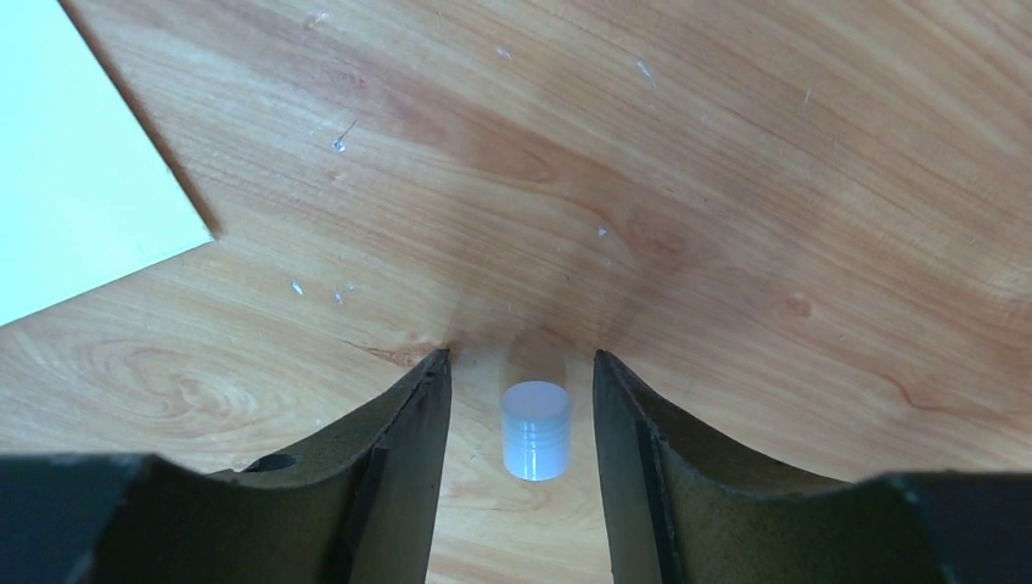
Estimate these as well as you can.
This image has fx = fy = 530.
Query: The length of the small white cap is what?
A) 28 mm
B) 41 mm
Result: A
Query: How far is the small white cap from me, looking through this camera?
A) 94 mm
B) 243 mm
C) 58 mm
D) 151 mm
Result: D
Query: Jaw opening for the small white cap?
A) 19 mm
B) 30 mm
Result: A
